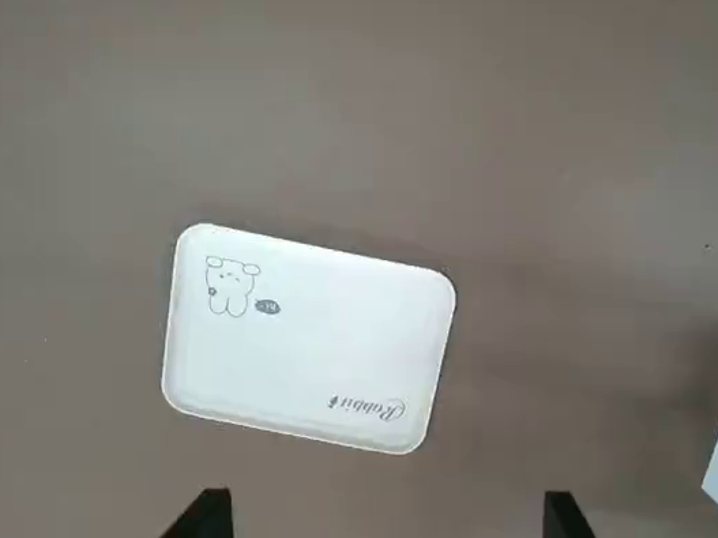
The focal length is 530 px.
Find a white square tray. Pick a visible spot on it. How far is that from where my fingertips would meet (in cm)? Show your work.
Where the fingertips would meet: at (391, 499), depth ~ 15.6 cm
White square tray: at (297, 339), depth ~ 59.9 cm
Forward = object depth - fingertip depth = 59.9 - 15.6 = 44.3 cm
Right of the fingertips ~ -12.9 cm
Down from the fingertips ~ -3.7 cm
Distance = sqrt(forward**2 + right**2 + down**2) = sqrt(44.3**2 + (-12.9)**2 + (-3.7)**2) = 46.3 cm
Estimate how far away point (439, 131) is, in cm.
55.2
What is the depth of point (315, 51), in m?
0.535
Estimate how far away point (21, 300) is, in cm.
59.0
